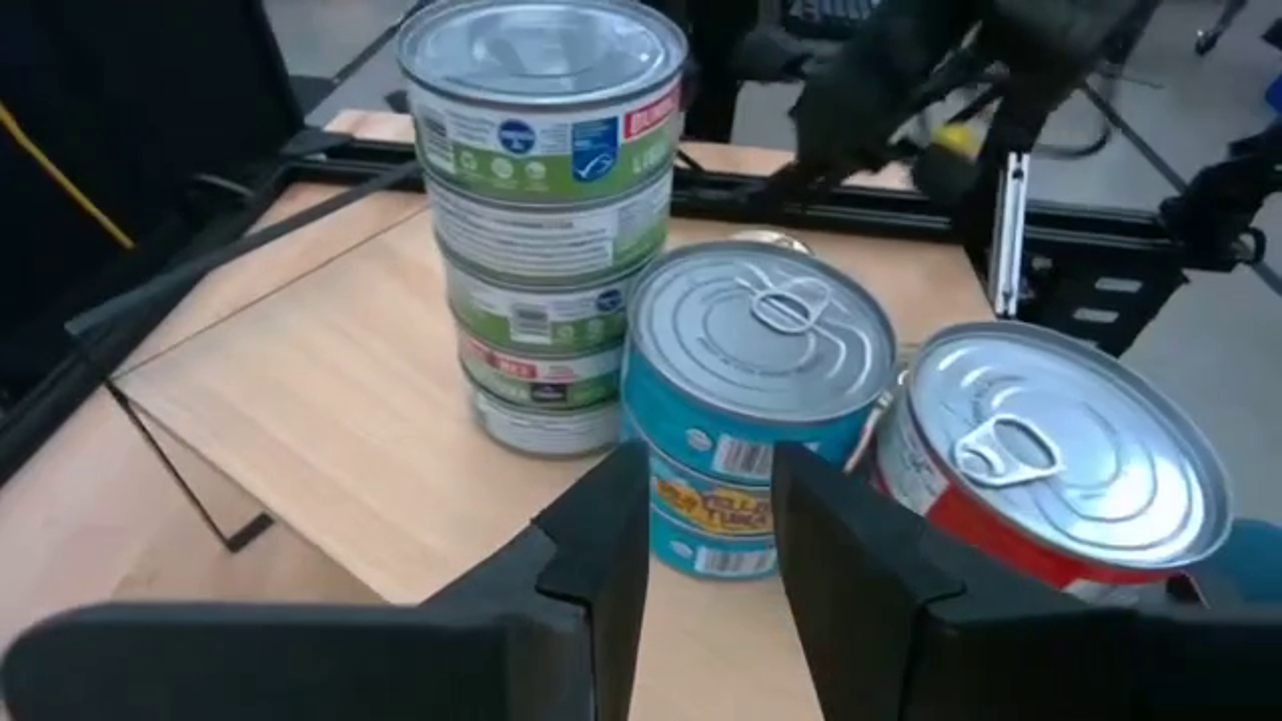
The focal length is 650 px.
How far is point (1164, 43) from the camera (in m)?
3.870
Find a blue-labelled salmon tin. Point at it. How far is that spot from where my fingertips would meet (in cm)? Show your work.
Where the fingertips would meet: pixel (706, 481), depth ≈ 11.0 cm
Blue-labelled salmon tin: pixel (758, 361), depth ≈ 19.7 cm
Ahead = object depth - fingertip depth = 19.7 - 11.0 = 8.7 cm
Right of the fingertips ≈ 2.4 cm
Down from the fingertips ≈ -2.1 cm
Distance = sqrt(ahead^2 + right^2 + down^2) = sqrt(8.7^2 + 2.4^2 + (-2.1)^2) = 9.3 cm
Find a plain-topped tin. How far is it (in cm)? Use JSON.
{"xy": [1078, 453], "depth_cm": 17.9}
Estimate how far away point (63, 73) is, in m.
1.364
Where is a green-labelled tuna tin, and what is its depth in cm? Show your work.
Location: (545, 77)
Edge pixels: (411, 102), (678, 102)
Apparent size = 678 - 411 = 267 px
True size ≈ 7.7 cm
Distance from the camera = focal length * true size / apparent size = 650 * 7.7 / 267 = 18.7 cm
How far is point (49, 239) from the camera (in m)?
1.324
